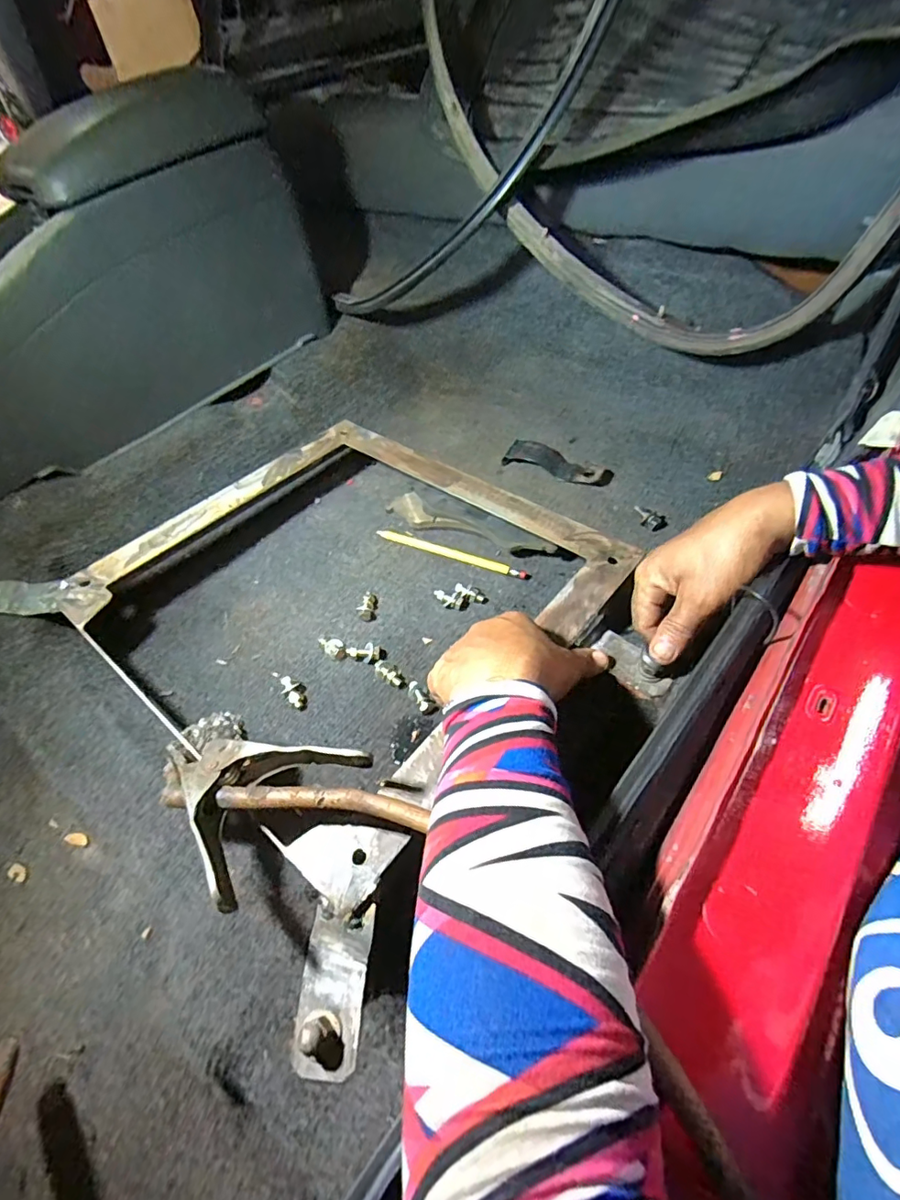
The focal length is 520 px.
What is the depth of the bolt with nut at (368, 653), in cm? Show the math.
Opposite edges: (345, 648), (386, 658)
Actual size: about 3.8 cm
Apparent size = sqrt((386 - 345)^2 + (658 - 648)^2) = 42 px
Depth = focal length * actual size / apparent size = 520 * 3.8 / 42 = 47.0 cm
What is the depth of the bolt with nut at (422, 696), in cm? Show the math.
Opposite edges: (409, 681), (433, 714)
Actual size: about 3.5 cm
Apparent size = sqrt((433 - 409)^2 + (714 - 681)^2) = 41 px
Depth = focal length * actual size / apparent size = 520 * 3.5 / 41 = 44.4 cm
